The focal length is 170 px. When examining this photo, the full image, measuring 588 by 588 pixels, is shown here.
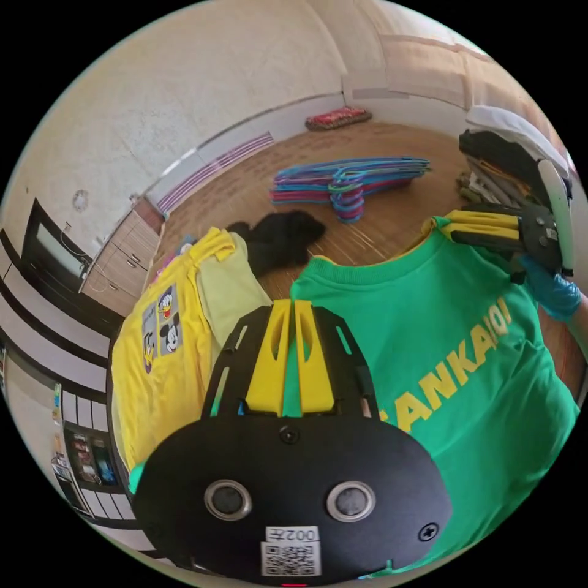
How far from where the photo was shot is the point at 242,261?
0.34 meters

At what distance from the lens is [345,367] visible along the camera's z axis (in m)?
0.07

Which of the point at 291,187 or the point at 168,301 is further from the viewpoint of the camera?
the point at 291,187

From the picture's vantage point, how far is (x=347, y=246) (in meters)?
0.36

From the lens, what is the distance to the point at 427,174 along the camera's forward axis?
1.371ft

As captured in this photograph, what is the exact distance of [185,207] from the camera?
3.891 ft

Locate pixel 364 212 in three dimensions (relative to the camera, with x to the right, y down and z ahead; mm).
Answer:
(178, -228, 400)

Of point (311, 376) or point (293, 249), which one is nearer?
point (311, 376)

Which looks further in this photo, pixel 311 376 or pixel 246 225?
pixel 246 225

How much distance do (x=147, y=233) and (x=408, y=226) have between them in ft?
5.91

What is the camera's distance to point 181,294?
390 millimetres

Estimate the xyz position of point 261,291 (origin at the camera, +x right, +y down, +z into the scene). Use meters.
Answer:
(-0.066, -0.015, 0.323)

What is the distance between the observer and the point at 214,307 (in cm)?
29.7

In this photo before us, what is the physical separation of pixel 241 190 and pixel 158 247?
0.74 metres

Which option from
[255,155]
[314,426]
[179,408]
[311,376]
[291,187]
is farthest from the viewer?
[255,155]

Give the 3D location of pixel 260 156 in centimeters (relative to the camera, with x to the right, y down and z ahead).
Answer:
(-30.5, -121.7, 116.1)

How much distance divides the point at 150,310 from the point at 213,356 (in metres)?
0.33

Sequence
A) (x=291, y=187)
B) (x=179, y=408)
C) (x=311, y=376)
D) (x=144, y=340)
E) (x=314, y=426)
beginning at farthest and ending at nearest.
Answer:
(x=291, y=187)
(x=144, y=340)
(x=179, y=408)
(x=311, y=376)
(x=314, y=426)

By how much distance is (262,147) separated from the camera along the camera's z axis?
50.35 inches

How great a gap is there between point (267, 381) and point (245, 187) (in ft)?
3.40

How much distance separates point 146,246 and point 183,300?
4.730ft

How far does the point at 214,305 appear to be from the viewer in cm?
29.8

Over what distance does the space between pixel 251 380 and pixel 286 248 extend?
0.32 meters
